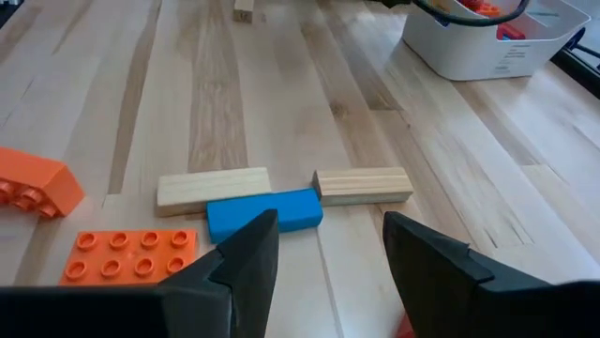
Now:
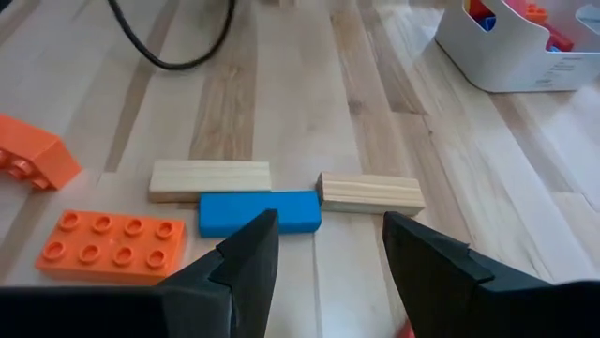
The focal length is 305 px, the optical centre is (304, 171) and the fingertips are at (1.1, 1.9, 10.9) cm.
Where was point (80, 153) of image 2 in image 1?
[82, 179]
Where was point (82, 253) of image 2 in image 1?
[103, 269]
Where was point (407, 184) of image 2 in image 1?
[394, 172]
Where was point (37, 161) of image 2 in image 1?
[46, 189]
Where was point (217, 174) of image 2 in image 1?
[219, 183]
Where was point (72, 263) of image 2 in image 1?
[96, 279]
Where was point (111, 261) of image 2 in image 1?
[133, 273]
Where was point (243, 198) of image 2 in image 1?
[247, 202]
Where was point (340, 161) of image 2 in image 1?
[330, 158]
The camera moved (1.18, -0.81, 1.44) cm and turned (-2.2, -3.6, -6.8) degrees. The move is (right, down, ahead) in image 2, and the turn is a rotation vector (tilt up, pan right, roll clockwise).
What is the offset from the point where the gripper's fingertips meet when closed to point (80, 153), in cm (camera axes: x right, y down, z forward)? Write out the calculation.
Same point in image 1: (82, 179)
Lens distortion: small
With the camera's turn undone = (82, 179) rotated by (2.2, 3.6, 6.8) degrees = (111, 143)
Parallax in x = 111 - 80 = 31 px
Pixels from centre = 111 - 304 = -193 px
Depth = (focal length · move right - pixels from centre · move ahead) / parallax = (305 · 1.18 - (-193) · 1.44) / 31 = (359.9 - (-277.92)) / 31 = 637.82 / 31 = 20.6 cm
Right of the camera ≈ -15.3 cm
Down from the camera ≈ -1.2 cm
From the fingertips = (right, down, depth) - fingertips = (-15.3, -1.2, 20.6) - (1.1, 1.9, 10.9) = (-16.4, -3.1, 9.7) cm
Between the fingers? no
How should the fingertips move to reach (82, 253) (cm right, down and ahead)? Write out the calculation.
Same point in image 1: (103, 269)
Lens distortion: small
With the camera's turn undone = (103, 269) rotated by (2.2, 3.6, 6.8) degrees = (122, 231)
Parallax in x = 122 - 82 = 40 px
Pixels from centre = 122 - 304 = -182 px
Depth = (focal length · move right - pixels from centre · move ahead) / parallax = (305 · 1.18 - (-182) · 1.44) / 40 = (359.9 - (-262.08)) / 40 = 621.98 / 40 = 15.5 cm
Right of the camera = (x - centre x) · depth / focal length = (82 - 304) · 15.5 / 305 = -11.3 cm
Down from the camera = (y - centre y) · depth / focal length = (253 - 171) · 15.5 / 305 = 4.2 cm
From the fingertips = (right, down, depth) - fingertips = (-11.3, 4.2, 15.5) - (1.1, 1.9, 10.9) = (-12.4, 2.3, 4.6) cm
Between the fingers? no
